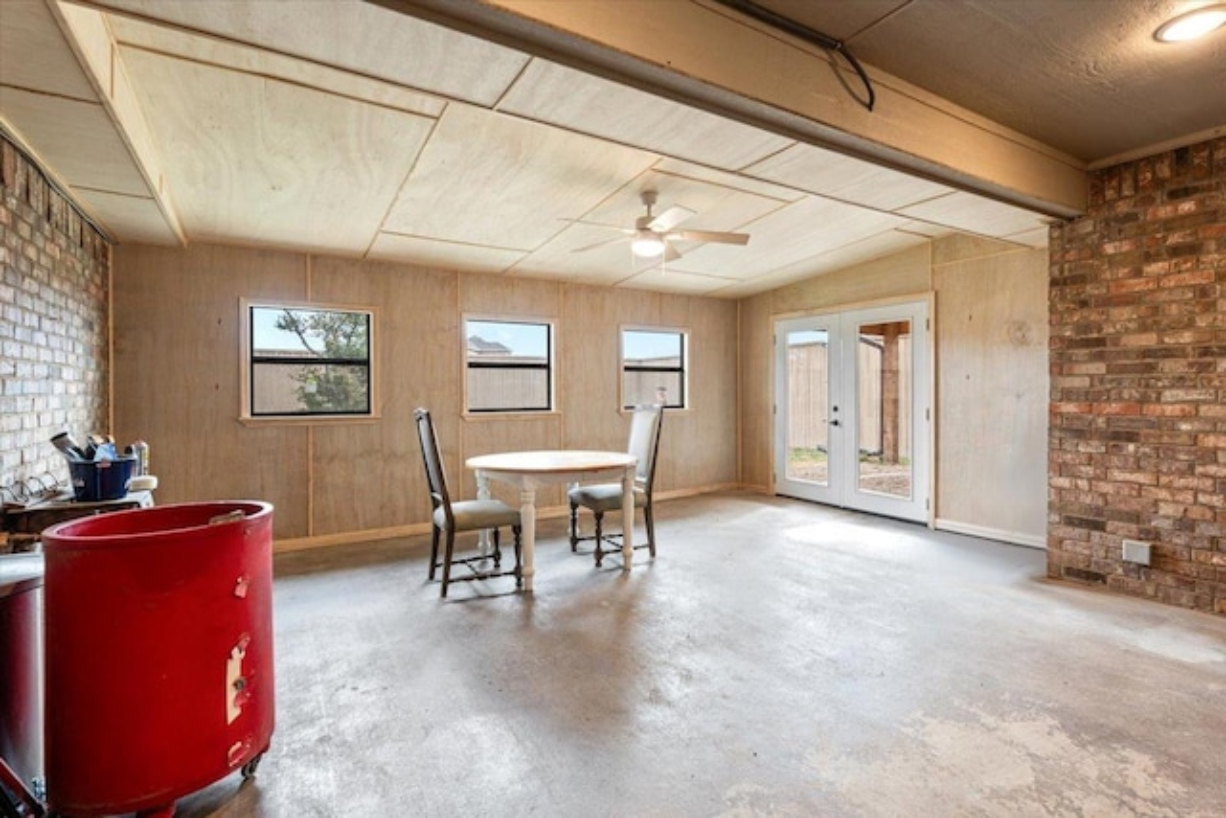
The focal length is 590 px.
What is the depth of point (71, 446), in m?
2.469
